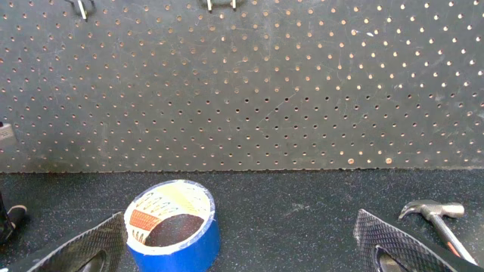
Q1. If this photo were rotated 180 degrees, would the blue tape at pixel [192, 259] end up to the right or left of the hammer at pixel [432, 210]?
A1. right

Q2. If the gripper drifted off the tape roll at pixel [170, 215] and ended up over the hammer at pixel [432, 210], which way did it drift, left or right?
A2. right

